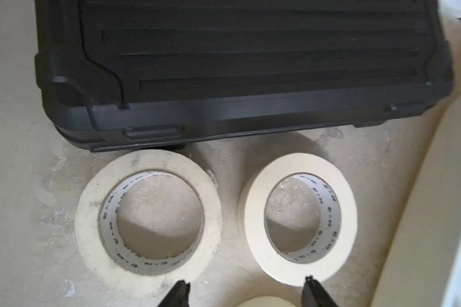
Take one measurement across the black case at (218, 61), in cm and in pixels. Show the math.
Real size ≈ 34.5 cm
Endpoints: (35, 61), (450, 61)
Size in the image = 450 - 35 = 415 px
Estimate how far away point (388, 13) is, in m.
0.21
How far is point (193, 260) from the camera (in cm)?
18.5
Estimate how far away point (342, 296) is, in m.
0.25
